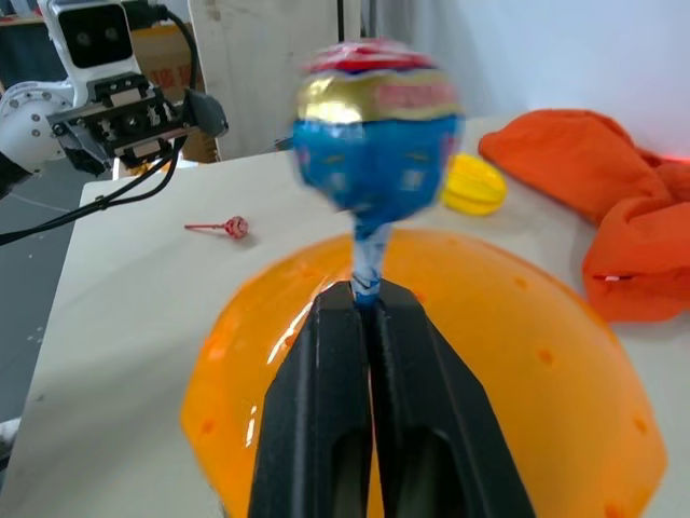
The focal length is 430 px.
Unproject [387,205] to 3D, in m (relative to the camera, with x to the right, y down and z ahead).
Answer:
(0.008, -0.009, 0.075)

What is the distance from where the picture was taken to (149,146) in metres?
0.279

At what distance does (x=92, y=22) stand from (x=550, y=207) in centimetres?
51.8

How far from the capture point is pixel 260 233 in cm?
48.5

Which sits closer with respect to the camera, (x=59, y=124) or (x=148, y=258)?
(x=59, y=124)

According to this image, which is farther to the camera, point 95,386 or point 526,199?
point 526,199

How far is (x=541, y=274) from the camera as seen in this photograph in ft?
0.550

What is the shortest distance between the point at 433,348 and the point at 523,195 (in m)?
0.557

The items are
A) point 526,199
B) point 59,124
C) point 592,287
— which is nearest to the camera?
point 59,124

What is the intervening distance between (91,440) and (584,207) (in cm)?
56.2

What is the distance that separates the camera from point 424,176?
0.077m

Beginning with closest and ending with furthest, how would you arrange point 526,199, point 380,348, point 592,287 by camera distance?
point 380,348, point 592,287, point 526,199

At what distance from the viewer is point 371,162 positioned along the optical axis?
0.245ft

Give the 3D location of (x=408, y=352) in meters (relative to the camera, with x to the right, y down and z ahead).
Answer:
(0.011, 0.015, 0.068)

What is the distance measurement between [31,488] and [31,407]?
0.070 metres

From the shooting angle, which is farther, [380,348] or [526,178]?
[526,178]

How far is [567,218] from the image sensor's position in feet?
1.723

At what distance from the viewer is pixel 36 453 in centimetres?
30.0

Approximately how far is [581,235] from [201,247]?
17.34 inches

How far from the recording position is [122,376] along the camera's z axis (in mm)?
348

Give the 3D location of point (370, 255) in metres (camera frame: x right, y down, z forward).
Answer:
(0.006, -0.001, 0.078)

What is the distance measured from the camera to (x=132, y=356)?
1.191 ft
